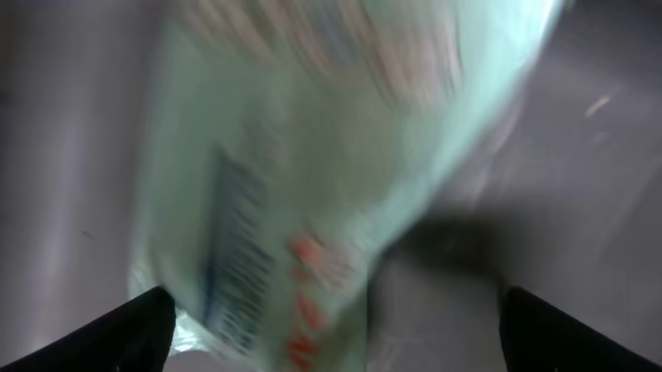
(1) does the camera sit more than 23 centimetres from pixel (612, 295)
1. No
2. Yes
Solution: 1. No
(2) Which is closer to where the photo was taken from, pixel (86, 267) or pixel (212, 189)?
1. pixel (212, 189)
2. pixel (86, 267)
Solution: 1. pixel (212, 189)
(3) Please report the distance between the lens and pixel (605, 186).
1. 8.8 centimetres
2. 4.2 centimetres
Solution: 1. 8.8 centimetres
(4) Compute the depth difference, pixel (478, 304) minus pixel (85, 347).
1. 1.8 centimetres
2. 3.2 centimetres
Solution: 2. 3.2 centimetres
(5) What's the camera's distance to pixel (154, 231)?
1. 16.2 centimetres
2. 10.2 centimetres
3. 6.4 centimetres
Solution: 2. 10.2 centimetres
(6) How far are pixel (86, 267) and pixel (212, 189) from each other?
1. 6.2 centimetres
2. 11.7 centimetres
Solution: 1. 6.2 centimetres
